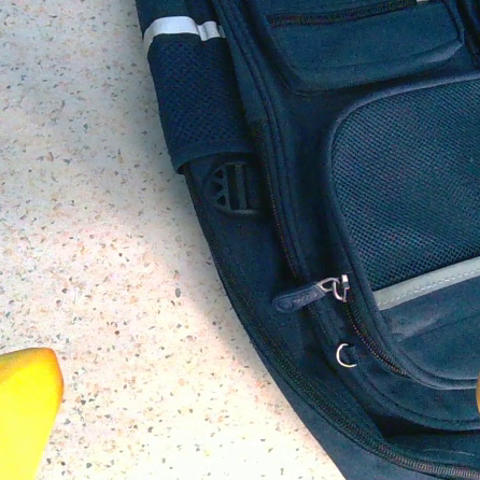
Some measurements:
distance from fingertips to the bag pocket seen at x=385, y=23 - 0.219 meters.
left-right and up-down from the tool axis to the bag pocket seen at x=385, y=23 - Right: 0.066 meters / up: 0.066 meters.
